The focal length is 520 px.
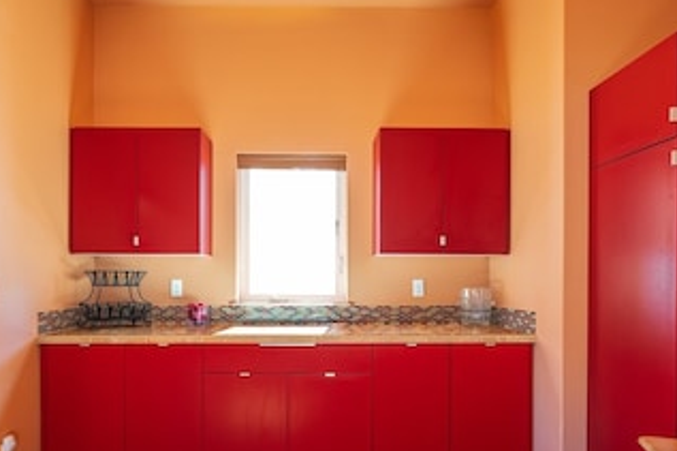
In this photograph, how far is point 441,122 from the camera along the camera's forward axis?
3.71 m

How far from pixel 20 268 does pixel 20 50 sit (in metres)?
1.13

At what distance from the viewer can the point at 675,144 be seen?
79.0 inches

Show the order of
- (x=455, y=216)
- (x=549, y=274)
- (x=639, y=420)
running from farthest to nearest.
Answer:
(x=455, y=216), (x=549, y=274), (x=639, y=420)

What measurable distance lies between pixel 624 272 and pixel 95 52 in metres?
3.50

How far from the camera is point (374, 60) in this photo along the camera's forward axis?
373cm

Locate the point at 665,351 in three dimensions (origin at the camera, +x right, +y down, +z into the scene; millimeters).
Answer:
(1262, 496, 1981)

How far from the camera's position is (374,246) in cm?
334

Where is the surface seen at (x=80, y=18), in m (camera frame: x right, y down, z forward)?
(-1.66, -1.30, 3.50)

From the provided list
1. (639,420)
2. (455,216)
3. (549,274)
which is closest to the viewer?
(639,420)

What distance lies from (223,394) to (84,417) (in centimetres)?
78

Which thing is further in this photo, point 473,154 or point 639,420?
point 473,154

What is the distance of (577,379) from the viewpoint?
2544 mm

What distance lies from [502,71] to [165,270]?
2605 mm

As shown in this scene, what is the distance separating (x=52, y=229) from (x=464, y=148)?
250 cm

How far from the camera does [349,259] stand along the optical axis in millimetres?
3598

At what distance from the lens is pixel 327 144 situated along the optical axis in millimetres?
3678

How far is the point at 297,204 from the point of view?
3.69 m

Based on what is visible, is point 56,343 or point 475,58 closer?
point 56,343

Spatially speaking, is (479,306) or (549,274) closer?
(549,274)

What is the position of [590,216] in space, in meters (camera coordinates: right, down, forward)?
(1.24, -0.03, 2.61)

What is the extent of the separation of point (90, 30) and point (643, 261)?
3587 millimetres

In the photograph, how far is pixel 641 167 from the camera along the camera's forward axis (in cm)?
221
